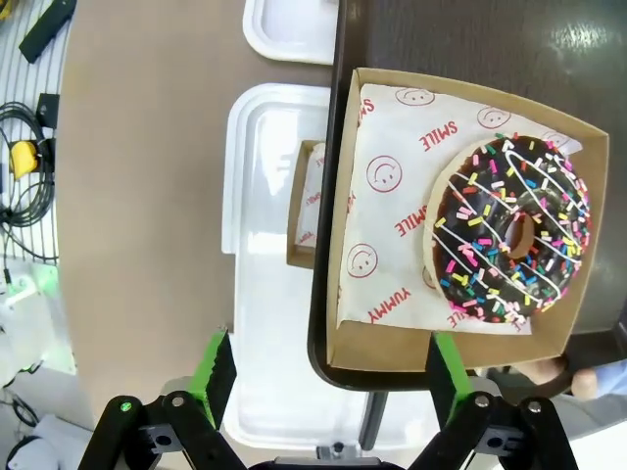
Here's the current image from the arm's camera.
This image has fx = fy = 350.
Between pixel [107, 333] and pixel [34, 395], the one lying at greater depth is pixel [34, 395].
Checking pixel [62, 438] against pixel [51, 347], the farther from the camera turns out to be pixel [62, 438].
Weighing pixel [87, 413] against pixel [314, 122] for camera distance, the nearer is pixel [314, 122].
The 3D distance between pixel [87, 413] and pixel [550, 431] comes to 2.06 m.
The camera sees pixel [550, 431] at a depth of 0.07 m.
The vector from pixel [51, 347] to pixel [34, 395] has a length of 1.54 m.
